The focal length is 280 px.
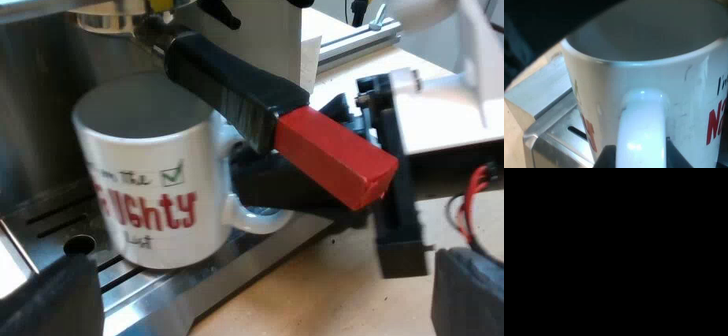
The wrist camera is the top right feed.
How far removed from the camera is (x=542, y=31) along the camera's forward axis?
0.075m

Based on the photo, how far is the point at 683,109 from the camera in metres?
0.121

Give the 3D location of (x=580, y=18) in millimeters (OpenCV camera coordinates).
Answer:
(-10, -18, 82)

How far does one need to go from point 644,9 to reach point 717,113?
0.073 meters

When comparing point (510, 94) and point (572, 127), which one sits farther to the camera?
point (510, 94)

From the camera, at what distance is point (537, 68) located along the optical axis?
38.2cm

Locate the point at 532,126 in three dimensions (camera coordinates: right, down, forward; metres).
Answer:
(-0.067, 0.035, 0.236)

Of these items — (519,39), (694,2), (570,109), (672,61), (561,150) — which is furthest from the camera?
(570,109)

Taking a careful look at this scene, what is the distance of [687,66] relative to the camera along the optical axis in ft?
0.373

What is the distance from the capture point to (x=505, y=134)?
30.6 centimetres

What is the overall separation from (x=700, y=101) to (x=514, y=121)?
24.7 cm

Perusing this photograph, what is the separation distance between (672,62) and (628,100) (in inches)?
0.90

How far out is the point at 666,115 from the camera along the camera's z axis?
11.9 cm

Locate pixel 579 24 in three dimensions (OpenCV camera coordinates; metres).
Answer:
(-0.010, -0.017, 0.083)

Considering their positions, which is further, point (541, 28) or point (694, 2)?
point (694, 2)

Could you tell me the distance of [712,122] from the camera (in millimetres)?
137

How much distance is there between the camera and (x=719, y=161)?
0.183 meters

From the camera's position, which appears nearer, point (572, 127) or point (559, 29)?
point (559, 29)

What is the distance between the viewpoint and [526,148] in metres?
0.230

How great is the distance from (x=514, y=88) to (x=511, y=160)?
0.069 metres

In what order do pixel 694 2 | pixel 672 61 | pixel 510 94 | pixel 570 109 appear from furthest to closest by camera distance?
pixel 510 94 → pixel 570 109 → pixel 694 2 → pixel 672 61

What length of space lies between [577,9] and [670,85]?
0.052 meters

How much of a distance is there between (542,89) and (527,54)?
20.5 cm
